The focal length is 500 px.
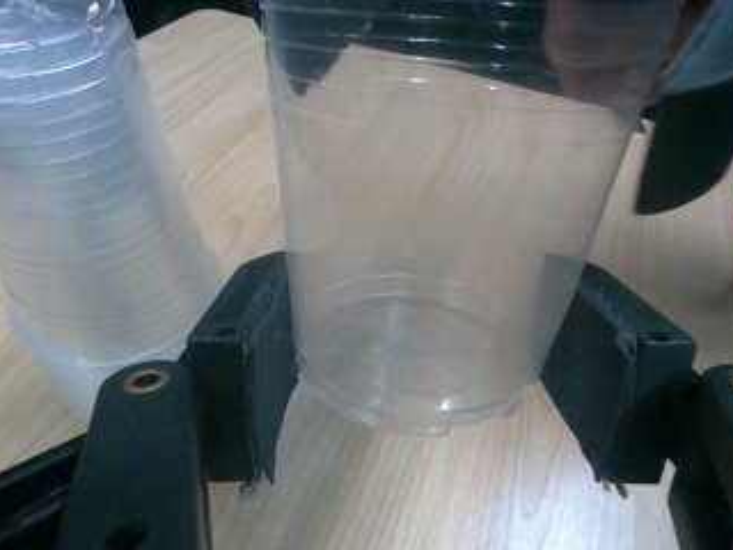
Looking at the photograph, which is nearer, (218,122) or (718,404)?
(718,404)

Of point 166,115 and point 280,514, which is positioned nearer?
point 280,514

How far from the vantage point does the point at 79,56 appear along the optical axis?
0.11 m

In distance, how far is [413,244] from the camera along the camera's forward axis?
0.247 feet

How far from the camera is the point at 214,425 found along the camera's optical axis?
0.08 m

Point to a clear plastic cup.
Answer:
[424, 230]

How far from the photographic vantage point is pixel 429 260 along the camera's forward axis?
0.08 metres

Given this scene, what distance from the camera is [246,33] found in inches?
22.15

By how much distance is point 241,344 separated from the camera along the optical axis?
0.07 metres

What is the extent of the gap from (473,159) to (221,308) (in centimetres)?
4.7

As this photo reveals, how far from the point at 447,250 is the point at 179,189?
11.5 cm

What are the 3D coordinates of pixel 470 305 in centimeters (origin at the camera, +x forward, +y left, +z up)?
(8.0, -1.7, -0.5)

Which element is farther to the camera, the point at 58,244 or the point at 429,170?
the point at 58,244

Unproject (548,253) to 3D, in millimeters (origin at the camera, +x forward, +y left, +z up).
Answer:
(77, -28, 3)

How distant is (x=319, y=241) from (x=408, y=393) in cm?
3.1

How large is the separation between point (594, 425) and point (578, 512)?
17.2 cm

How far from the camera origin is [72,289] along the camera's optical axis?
0.462 feet

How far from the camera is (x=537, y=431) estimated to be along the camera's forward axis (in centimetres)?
25.1
